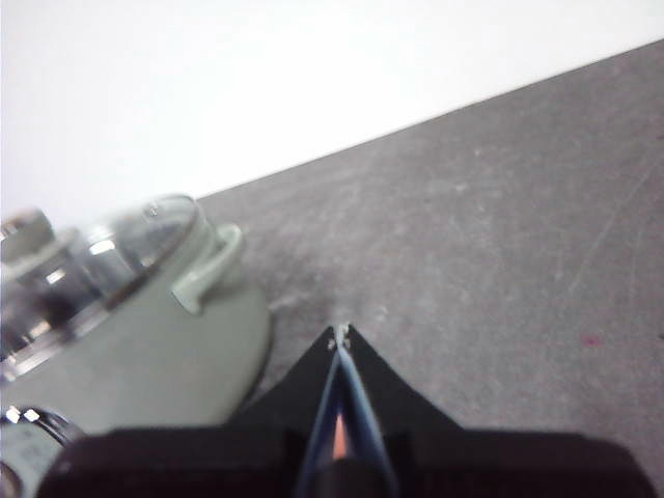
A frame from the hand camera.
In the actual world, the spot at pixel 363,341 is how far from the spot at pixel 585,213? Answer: Approximately 33.6cm
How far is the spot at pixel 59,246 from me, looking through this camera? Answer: Approximately 34.6cm
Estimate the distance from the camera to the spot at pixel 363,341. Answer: Approximately 12.9cm
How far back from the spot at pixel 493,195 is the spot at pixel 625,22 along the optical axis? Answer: Approximately 15.2cm
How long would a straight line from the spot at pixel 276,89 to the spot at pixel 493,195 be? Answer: Approximately 48.0cm
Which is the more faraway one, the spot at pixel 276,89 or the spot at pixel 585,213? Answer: The spot at pixel 276,89
